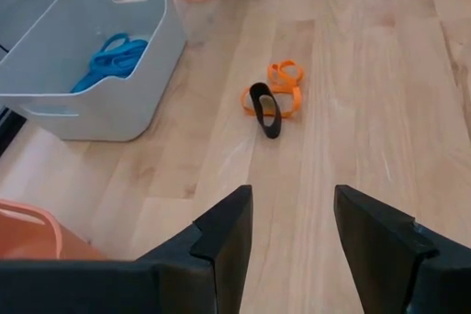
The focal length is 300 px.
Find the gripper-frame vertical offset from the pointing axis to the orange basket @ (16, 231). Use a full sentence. For the arm to point straight at the orange basket @ (16, 231), its up/down shift in the gripper's frame is 91 mm down.
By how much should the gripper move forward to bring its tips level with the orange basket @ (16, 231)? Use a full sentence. In the pointing direction, the distance still to close between the jaws and the orange basket @ (16, 231) is 110 mm.
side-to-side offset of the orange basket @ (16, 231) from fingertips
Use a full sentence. Seen from the wrist camera, the orange basket @ (16, 231) is offset from the fingertips by 218 mm left.
